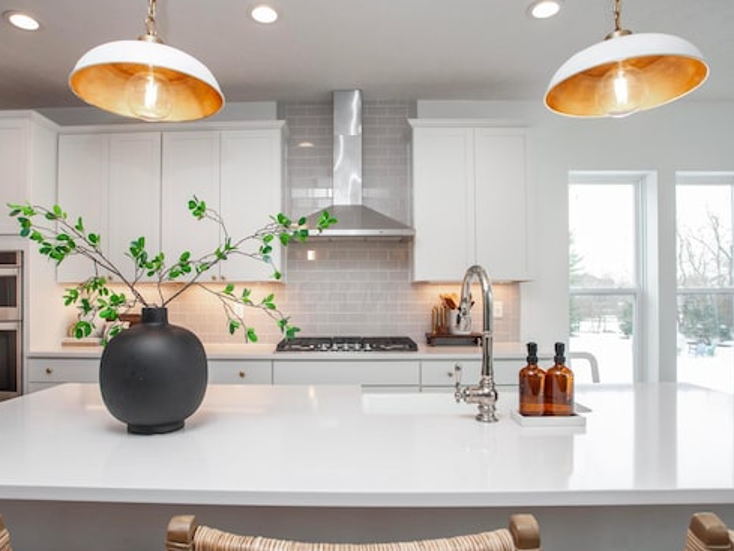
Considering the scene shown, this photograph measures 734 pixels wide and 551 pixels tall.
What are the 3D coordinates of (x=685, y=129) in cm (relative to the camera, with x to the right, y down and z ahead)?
(235, -107, 370)

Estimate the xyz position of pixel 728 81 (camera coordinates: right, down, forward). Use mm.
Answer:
(2434, -1303, 3403)

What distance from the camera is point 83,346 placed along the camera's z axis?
3.17 m

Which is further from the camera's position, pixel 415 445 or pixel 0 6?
pixel 0 6

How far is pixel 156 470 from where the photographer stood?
946 millimetres

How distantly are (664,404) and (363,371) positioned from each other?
1650 millimetres

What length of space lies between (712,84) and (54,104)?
15.4ft

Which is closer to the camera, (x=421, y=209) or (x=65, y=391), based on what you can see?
(x=65, y=391)

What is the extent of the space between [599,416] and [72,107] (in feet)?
13.1

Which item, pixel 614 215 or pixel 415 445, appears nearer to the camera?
pixel 415 445

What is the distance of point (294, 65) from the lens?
3019mm

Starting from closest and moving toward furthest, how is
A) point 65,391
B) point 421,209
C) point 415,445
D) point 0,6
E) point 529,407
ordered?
point 415,445 → point 529,407 → point 65,391 → point 0,6 → point 421,209

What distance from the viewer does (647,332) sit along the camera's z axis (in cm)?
372

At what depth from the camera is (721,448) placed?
1178 mm

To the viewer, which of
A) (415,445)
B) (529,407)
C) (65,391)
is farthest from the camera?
(65,391)

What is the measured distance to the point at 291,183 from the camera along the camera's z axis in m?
3.57

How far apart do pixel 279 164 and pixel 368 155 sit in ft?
2.32

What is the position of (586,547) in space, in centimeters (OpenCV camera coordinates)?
(53, 66, 116)

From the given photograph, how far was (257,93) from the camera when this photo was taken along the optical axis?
3403 millimetres

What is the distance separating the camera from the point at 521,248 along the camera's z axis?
3324 millimetres

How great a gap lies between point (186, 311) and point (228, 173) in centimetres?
108

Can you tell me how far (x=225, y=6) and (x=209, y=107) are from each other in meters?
1.29

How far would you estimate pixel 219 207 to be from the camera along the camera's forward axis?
10.6 ft
